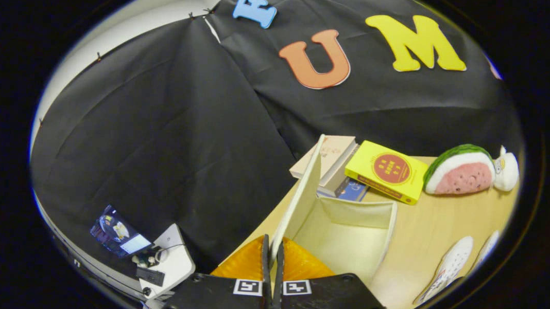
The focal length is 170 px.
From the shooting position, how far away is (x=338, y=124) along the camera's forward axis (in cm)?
78.9

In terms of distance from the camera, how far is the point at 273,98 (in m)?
0.93

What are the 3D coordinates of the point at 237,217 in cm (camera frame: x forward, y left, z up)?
(94.8, 23.9, -45.0)

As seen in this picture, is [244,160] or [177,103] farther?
[244,160]

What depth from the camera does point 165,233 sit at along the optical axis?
0.75 metres

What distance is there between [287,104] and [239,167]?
495 mm

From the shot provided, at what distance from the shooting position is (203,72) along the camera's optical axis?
76.0 centimetres

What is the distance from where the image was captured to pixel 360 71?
1.801ft

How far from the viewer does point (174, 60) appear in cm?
65.2

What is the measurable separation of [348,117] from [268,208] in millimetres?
809

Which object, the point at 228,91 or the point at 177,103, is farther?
the point at 228,91

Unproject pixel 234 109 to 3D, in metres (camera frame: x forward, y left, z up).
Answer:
(0.887, 0.227, 0.294)

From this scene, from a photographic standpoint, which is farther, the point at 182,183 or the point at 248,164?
the point at 248,164

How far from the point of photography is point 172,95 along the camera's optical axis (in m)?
0.70

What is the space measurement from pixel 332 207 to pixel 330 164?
0.739 feet

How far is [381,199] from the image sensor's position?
0.43 m

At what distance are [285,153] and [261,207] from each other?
17.12 inches
